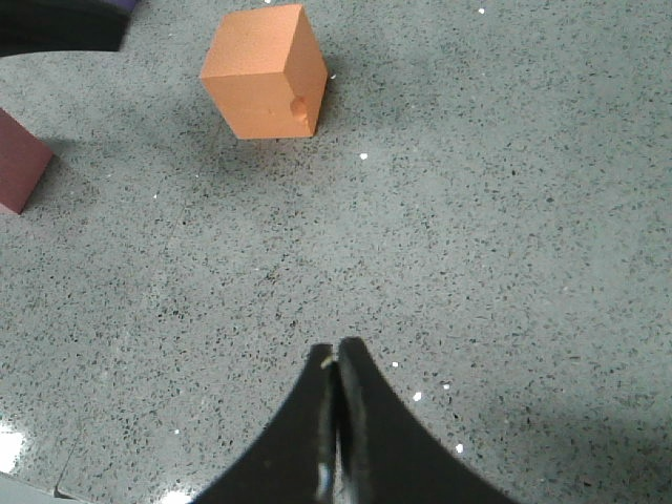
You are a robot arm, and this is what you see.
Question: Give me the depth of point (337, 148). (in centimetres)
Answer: 35.5 cm

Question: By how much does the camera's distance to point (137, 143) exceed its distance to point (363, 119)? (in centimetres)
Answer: 5.5 cm

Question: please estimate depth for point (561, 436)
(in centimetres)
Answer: 23.3 cm

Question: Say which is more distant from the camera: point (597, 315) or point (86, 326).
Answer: point (86, 326)

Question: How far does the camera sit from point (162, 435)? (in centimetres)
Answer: 28.8 cm

